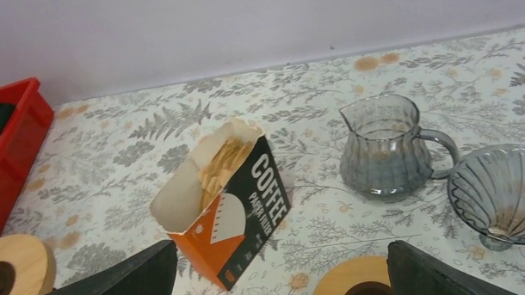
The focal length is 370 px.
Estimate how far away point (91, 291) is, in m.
0.092
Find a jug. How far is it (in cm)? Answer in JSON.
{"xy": [387, 170], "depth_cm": 40.7}
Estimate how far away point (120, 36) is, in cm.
68.1
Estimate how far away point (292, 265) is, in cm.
42.6
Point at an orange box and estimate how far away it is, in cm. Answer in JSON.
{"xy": [219, 235], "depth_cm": 37.1}
